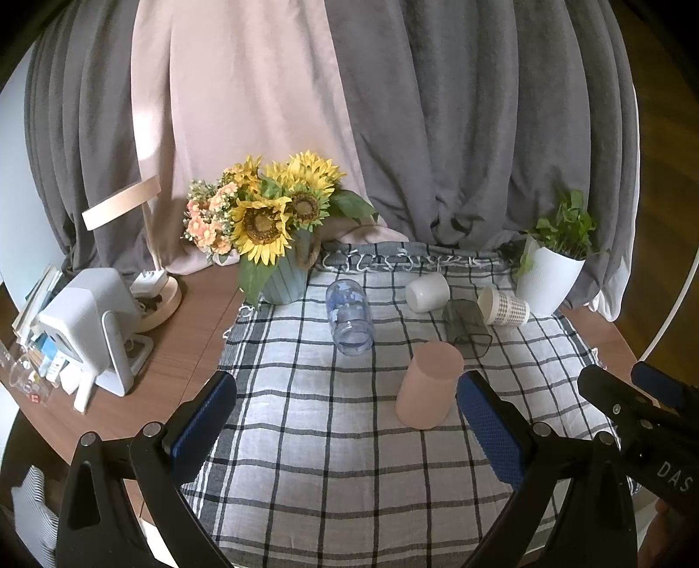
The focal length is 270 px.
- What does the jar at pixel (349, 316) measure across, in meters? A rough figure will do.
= 0.07
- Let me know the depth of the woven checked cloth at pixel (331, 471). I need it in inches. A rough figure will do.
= 11
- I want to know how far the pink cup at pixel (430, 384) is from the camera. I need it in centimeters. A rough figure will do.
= 26
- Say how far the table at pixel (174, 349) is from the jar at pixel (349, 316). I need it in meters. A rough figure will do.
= 0.34
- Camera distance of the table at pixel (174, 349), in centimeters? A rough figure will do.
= 43
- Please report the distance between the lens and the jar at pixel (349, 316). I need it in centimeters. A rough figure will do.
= 40
